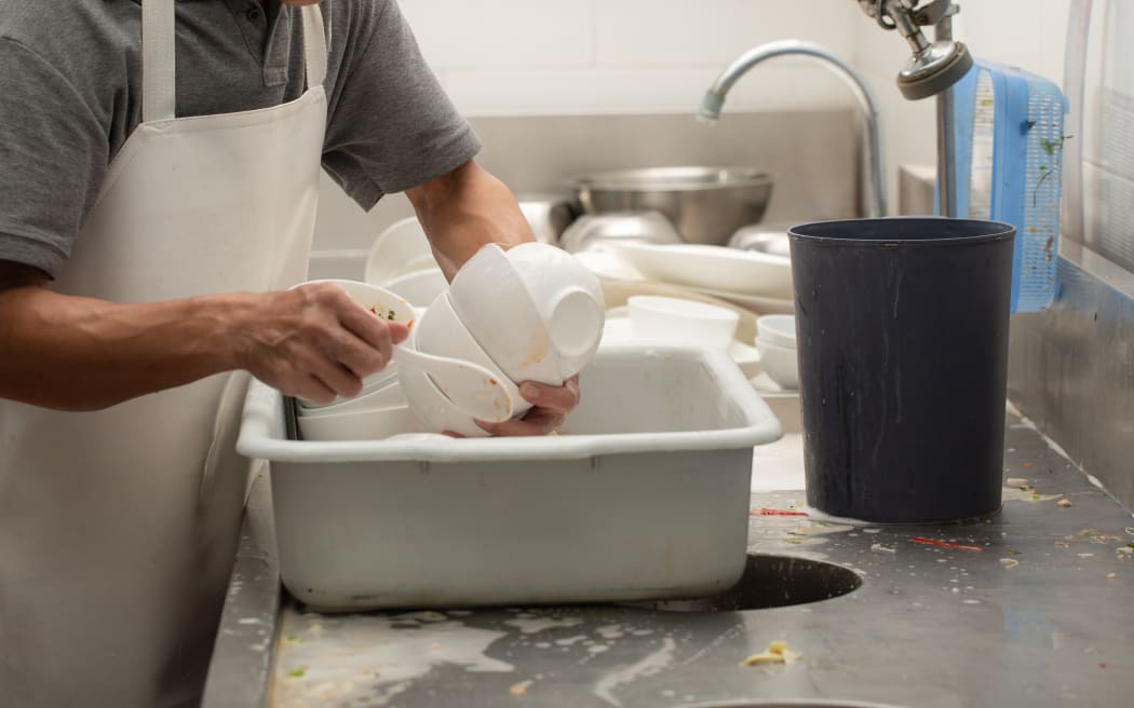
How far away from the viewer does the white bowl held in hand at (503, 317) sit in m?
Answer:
1.67
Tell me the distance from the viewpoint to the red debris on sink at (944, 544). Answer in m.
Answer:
1.78
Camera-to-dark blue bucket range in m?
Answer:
1.77
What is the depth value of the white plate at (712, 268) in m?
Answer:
2.56
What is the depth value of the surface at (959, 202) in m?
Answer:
2.26
